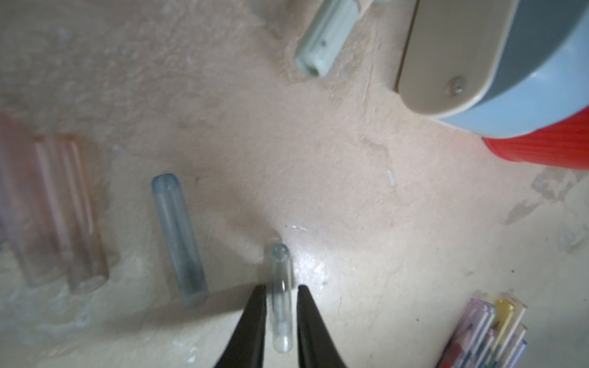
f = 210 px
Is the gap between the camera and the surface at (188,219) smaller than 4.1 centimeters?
no
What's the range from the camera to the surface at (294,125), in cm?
Roughly 7.9 centimeters from the viewpoint.
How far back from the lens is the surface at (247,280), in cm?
The surface at (247,280) sits about 8.6 centimeters away.
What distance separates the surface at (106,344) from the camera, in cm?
The surface at (106,344) sits about 7.3 centimeters away.
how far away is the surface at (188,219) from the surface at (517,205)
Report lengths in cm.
It's about 19.4 centimeters.
